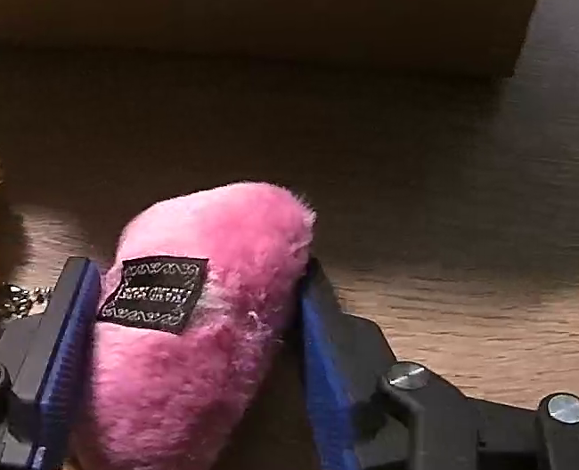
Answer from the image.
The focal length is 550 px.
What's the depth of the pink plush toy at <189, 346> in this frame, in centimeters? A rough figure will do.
9
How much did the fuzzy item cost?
The photo doesn't show its price, so I can't tell.
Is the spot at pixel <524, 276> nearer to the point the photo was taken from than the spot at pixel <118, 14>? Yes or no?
yes
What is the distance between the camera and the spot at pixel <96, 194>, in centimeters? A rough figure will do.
15
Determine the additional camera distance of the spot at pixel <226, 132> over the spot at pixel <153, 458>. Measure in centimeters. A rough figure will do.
7
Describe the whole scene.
A soft, fuzzy pink item with a black patterned label sits between the two jaws of a gripper, which are black with blue inner pads. Beneath is a brown wood-grain surface, partly in shadow. A brown object runs along the top edge, and a bit of metal chain shows at the left.
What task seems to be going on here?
A gripper seems to be grasping a fuzzy pink item, perhaps to pick it up or put it down.
